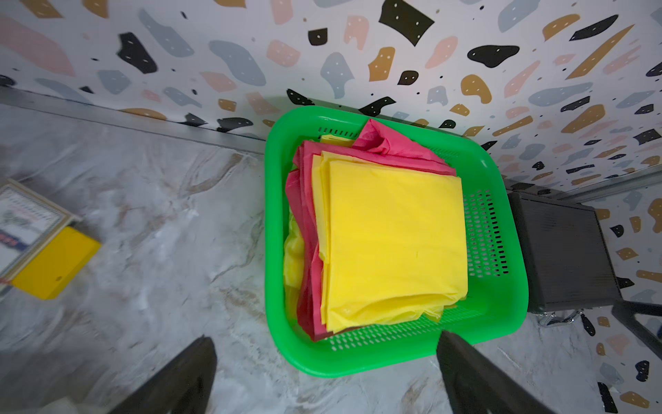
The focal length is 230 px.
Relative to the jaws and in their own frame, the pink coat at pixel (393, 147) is 82 mm right, 26 mm up and 227 mm forward.
